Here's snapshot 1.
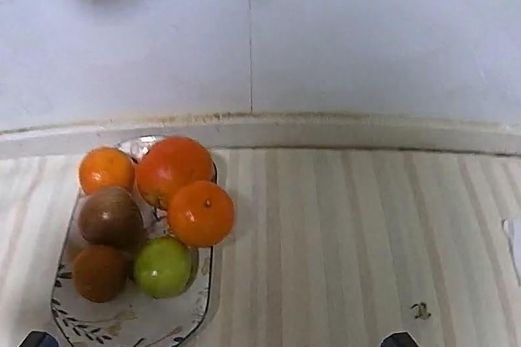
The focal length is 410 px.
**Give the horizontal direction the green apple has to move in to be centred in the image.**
Right.

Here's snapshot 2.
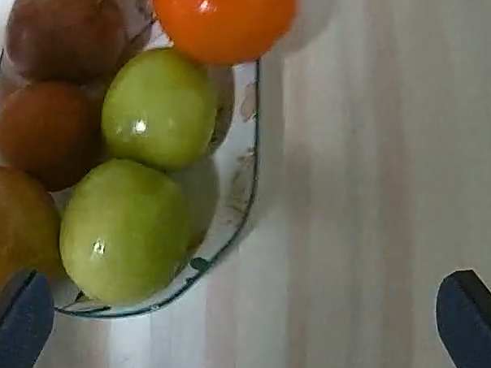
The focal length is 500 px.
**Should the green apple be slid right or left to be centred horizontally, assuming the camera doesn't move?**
Right.

